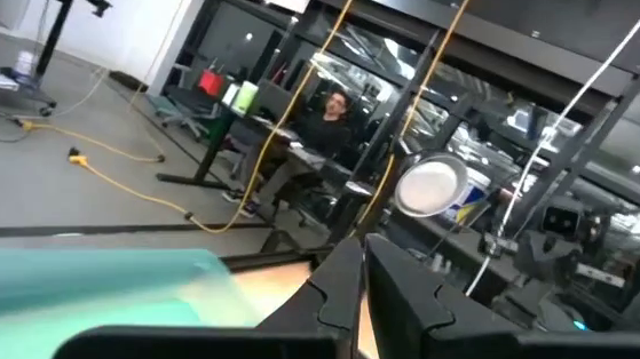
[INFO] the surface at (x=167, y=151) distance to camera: 12.1 ft.
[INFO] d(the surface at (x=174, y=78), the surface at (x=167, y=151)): 5.6 ft.
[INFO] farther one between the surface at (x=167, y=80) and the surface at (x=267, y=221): The surface at (x=167, y=80).
